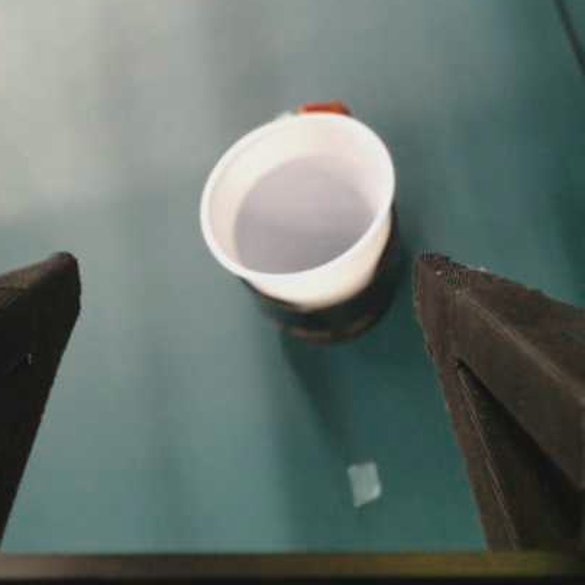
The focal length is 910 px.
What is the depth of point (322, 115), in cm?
37.1
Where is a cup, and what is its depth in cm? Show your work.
Location: (297, 219)
Opposite edges: (240, 139), (385, 289)
Size in the image = sqrt((385 - 240)^2 + (289 - 139)^2) = 209 px
Physical size ≈ 8.9 cm
Distance from the camera = focal length * physical size / size in the image = 910 * 8.9 / 209 = 38.8 cm
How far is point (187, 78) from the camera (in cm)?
49.6
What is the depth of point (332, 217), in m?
0.409
